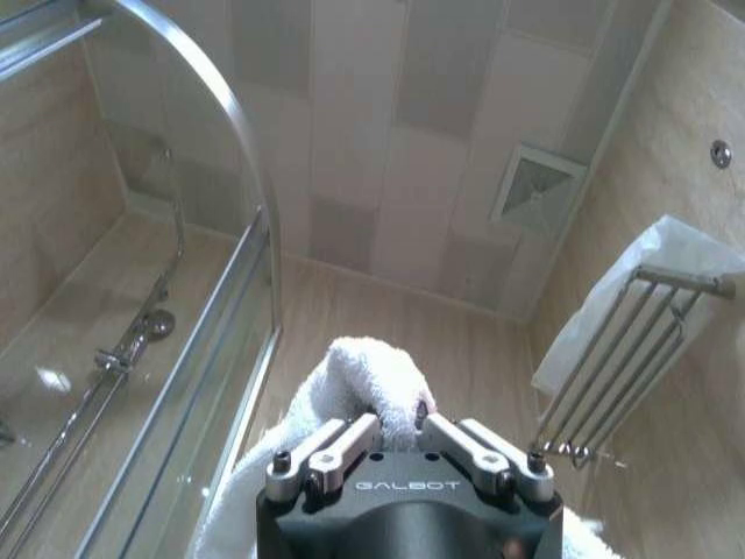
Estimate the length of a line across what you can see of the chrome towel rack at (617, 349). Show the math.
Physical span ≈ 18.7 cm
Edges: (595, 329), (654, 382)
Apparent span = √((654 - 595)² + (382 - 329)²) = 79 px
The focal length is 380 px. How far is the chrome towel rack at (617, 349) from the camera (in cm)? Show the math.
Distance from the camera = focal length × physical span / apparent span = 380 × 18.7 / 79 = 89.9 cm
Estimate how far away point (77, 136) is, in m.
1.44
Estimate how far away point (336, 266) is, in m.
1.74
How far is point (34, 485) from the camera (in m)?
1.08
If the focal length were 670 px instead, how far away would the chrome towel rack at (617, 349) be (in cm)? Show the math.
Distance from the camera = focal length × physical span / apparent span = 670 × 18.7 / 79 = 158.6 cm
